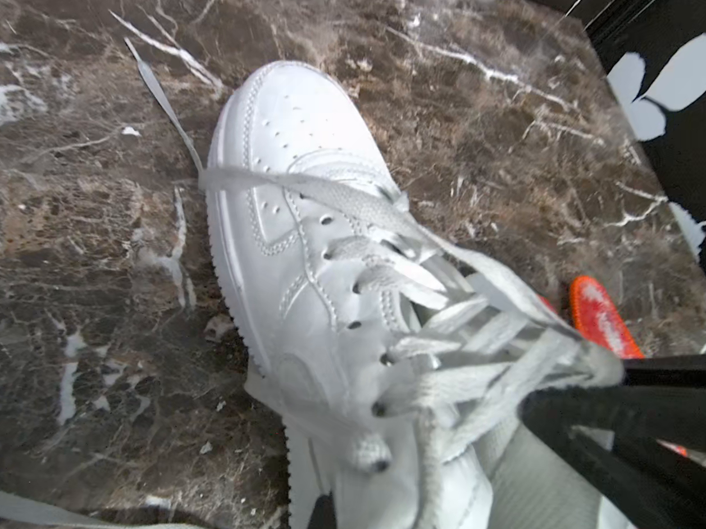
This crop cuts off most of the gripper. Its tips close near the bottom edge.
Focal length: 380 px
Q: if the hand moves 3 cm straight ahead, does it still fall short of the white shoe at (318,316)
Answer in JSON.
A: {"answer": true}
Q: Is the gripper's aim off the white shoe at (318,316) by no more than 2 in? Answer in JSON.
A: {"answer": true}
